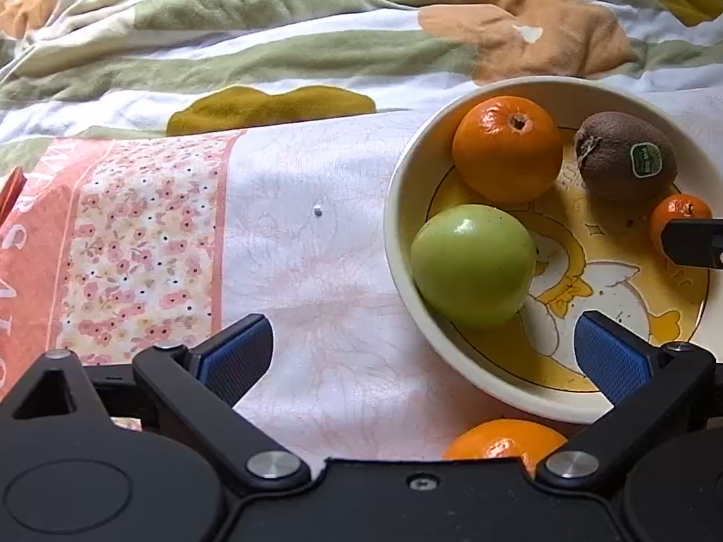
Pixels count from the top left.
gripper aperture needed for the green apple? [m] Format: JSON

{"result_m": 0.053}

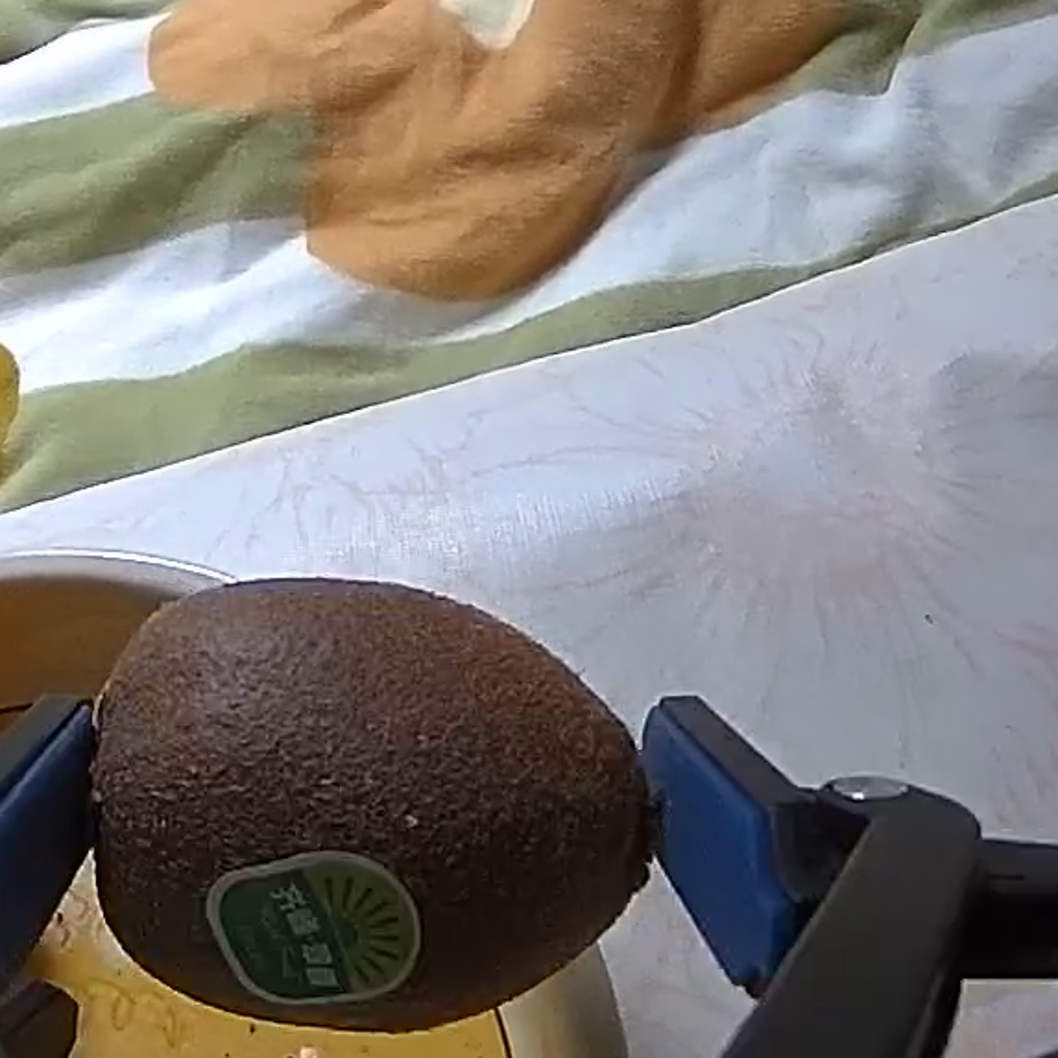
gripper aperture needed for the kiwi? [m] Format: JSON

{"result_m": 0.051}

